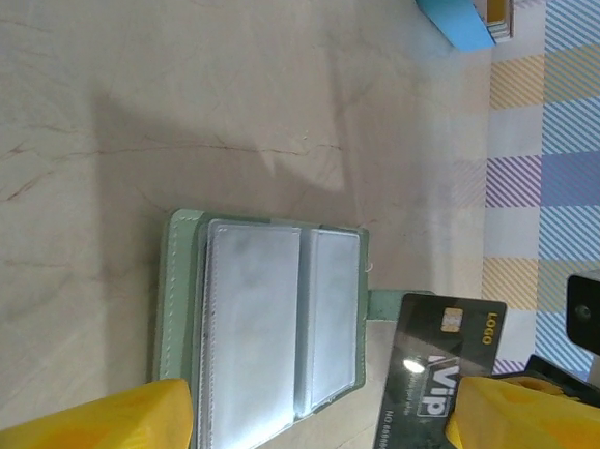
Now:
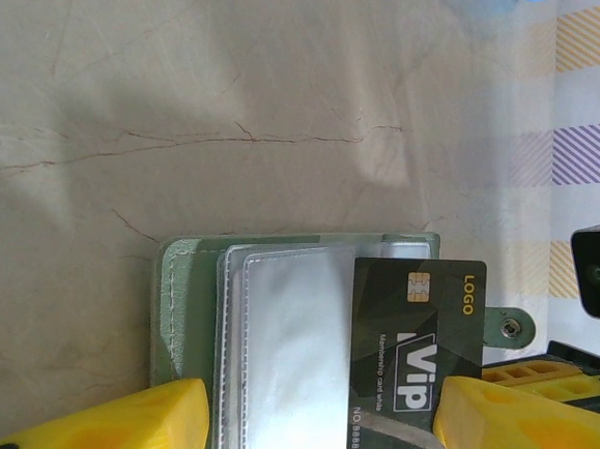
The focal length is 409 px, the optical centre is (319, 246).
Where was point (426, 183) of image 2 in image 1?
[361, 192]
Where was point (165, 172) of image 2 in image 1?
[168, 164]
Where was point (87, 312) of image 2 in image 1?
[117, 248]
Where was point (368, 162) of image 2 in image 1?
[312, 171]
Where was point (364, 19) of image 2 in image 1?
[312, 65]
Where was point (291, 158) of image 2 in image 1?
[253, 163]
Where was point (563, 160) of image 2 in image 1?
[495, 185]
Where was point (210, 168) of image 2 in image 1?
[197, 164]
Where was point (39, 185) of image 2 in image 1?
[96, 165]
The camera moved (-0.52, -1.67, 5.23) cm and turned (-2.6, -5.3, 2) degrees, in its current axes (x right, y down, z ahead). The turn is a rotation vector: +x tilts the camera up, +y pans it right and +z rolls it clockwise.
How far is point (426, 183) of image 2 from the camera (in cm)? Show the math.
Same point in image 1: (361, 192)
Lens distortion: small
Corrected for the turn = (361, 192) rotated by (2.6, 5.3, -2) degrees = (398, 170)
Shift in x = 398 − 426 = -28 px
Pixels from centre = 398 − 319 = 79 px
Depth = (focal length × move right − pixels from centre × move ahead) ÷ shift = (409 × (-0.52) − 79 × 5.23) ÷ (-28) = (-212.68 − 413.17) ÷ (-28) = -625.85 ÷ (-28) = 22.4 cm
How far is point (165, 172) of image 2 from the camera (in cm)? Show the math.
Same point in image 1: (168, 164)
Lens distortion: small
Corrected for the turn = (168, 164) rotated by (2.6, 5.3, -2) degrees = (205, 152)
Shift in x = 205 − 165 = 40 px
Pixels from centre = 205 − 319 = -114 px
Depth = (focal length × move right − pixels from centre × move ahead) ÷ shift = (409 × (-0.52) − (-114) × 5.23) ÷ 40 = (-212.68 − (-596.22)) ÷ 40 = 383.54 ÷ 40 = 9.6 cm
